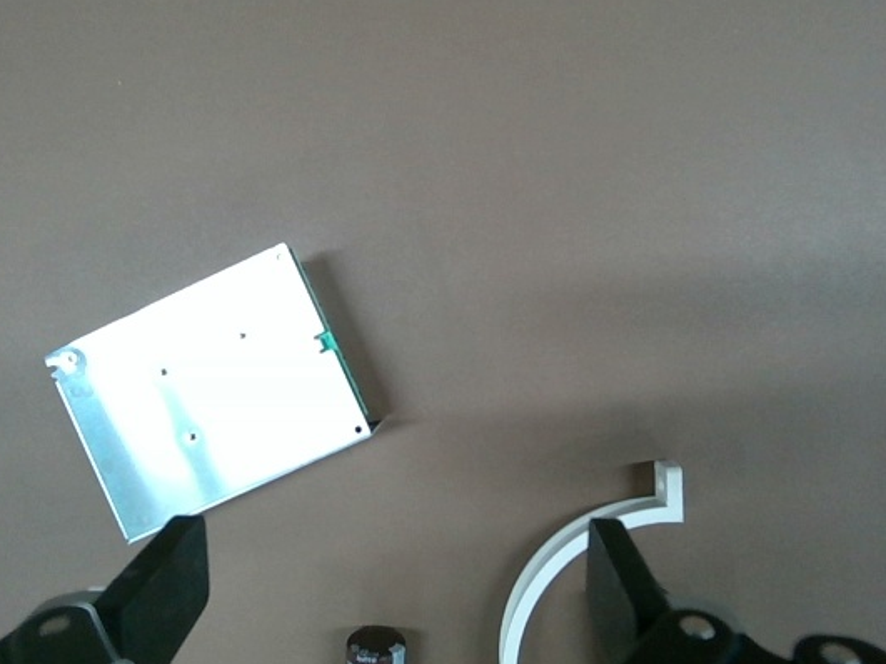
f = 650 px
Determine the left-right offset of the white curved clip from the fingertips. right 5 inches
Which vertical adjustment, up or down in the camera picture, aims the jaws straight at the dark cylindrical electrolytic capacitor? down
is the dark cylindrical electrolytic capacitor left of the jaws
(yes/no) yes
How deep is the dark cylindrical electrolytic capacitor relative to the fingertips, in the gripper's pointing direction? approx. 6 inches
